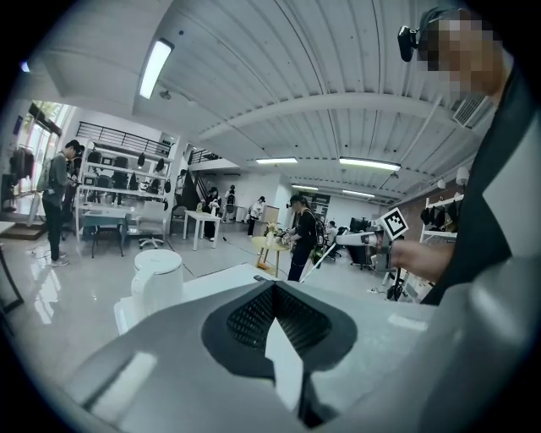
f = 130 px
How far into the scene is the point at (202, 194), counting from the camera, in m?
6.16 meters
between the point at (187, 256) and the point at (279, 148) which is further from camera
the point at (279, 148)
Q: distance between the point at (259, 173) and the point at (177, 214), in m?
3.32 meters
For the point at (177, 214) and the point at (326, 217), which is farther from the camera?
the point at (326, 217)
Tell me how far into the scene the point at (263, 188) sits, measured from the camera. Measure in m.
4.92 meters
